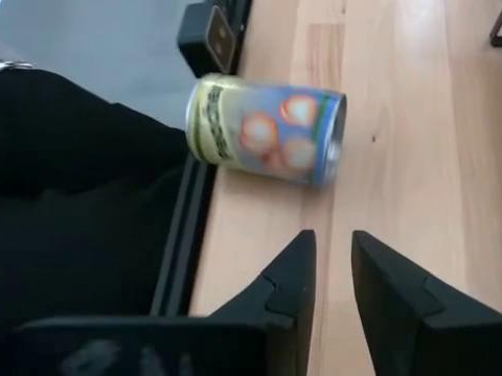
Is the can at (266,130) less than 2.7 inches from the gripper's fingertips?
no
